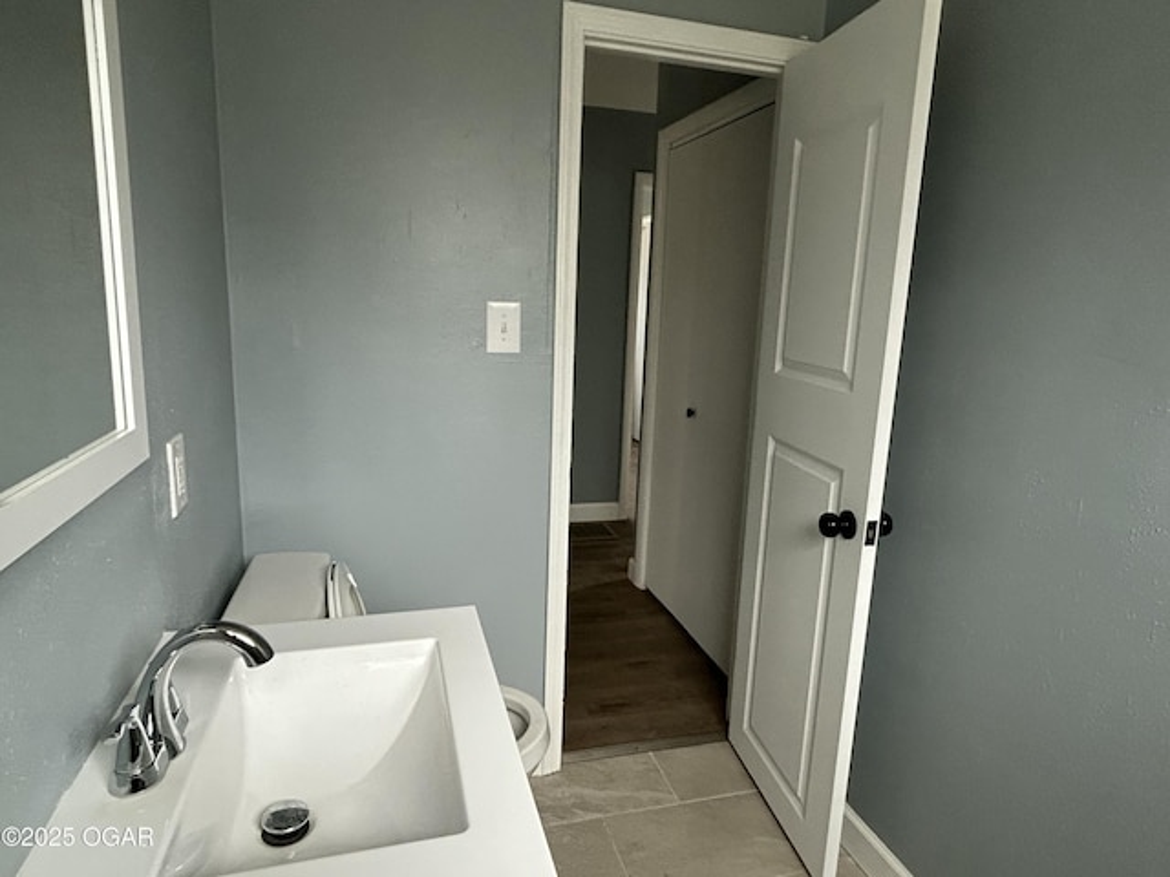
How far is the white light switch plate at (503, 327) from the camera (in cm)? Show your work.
Edge pixels: (503, 301), (503, 354)
Real size ≈ 13.1 cm
Size in the image = 354 − 301 = 53 px
Focal length ≈ 720 px
Depth = focal length × real size / size in the image = 720 × 13.1 / 53 = 178.0 cm
